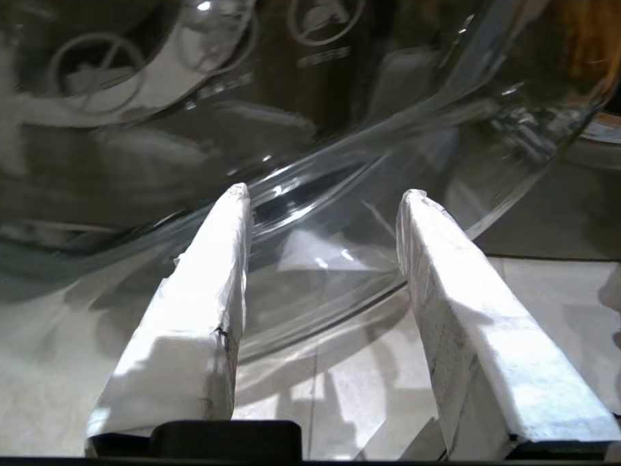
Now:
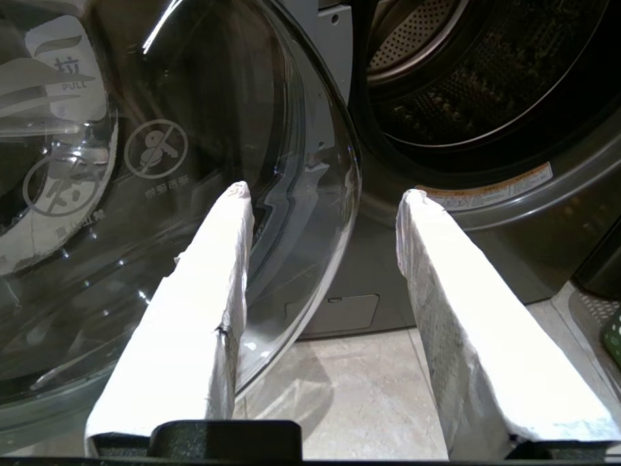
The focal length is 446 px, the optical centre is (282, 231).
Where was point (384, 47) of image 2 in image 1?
out of view
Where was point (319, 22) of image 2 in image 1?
out of view
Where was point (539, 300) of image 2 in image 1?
out of view
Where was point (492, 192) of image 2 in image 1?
out of view
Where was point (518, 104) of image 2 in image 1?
out of view
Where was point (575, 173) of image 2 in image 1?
out of view
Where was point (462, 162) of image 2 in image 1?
out of view
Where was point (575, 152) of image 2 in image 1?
out of view
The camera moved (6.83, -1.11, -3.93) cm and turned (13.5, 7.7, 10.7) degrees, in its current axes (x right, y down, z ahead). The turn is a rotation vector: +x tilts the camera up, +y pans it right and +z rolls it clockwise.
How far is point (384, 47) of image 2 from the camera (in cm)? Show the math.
Match in image 1: out of view, so can't triangulate
Estimated depth ≈ 103.6 cm
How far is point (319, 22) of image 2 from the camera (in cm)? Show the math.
Match in image 1: out of view, so can't triangulate
Estimated depth ≈ 36.5 cm
